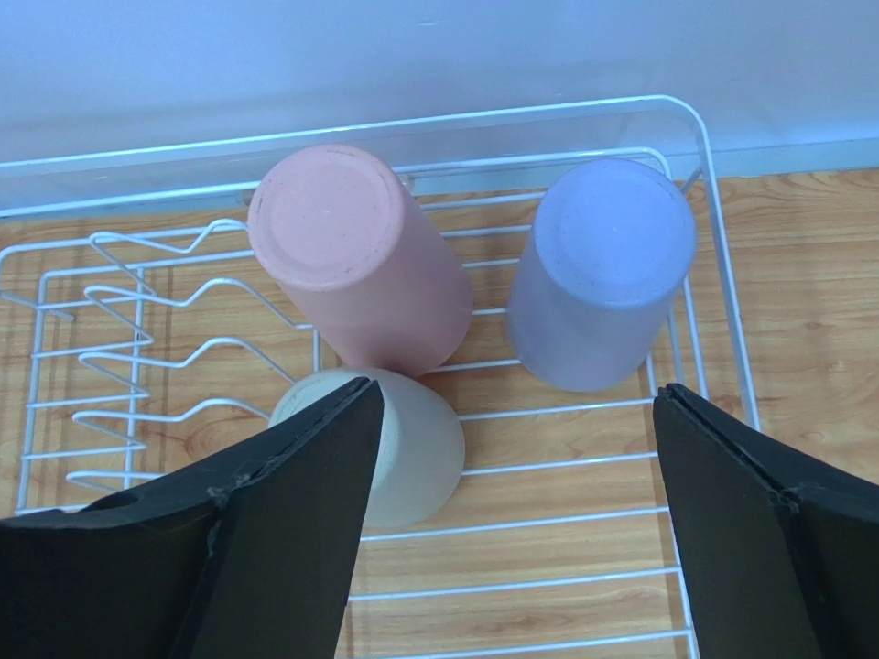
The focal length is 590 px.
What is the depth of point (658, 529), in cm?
32.8
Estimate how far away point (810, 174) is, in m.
0.379
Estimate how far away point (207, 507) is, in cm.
7.2
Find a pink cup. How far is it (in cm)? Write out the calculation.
Position in the image: (352, 250)
Endpoints: (302, 312), (422, 210)
Apparent size = √((422 - 302)² + (312 - 210)²) = 157 px
Real size ≈ 6.2 cm
Distance from the camera = focal length · real size / apparent size = 590 · 6.2 / 157 = 23.3 cm
